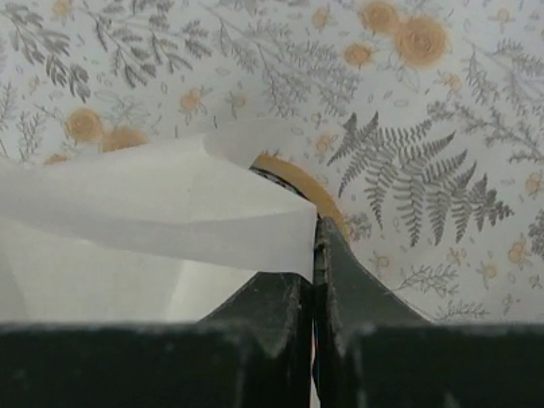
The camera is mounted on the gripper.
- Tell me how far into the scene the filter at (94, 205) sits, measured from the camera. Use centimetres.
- 10.7 cm
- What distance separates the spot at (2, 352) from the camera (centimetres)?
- 3.5 cm
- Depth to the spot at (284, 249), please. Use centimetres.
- 11.7 cm
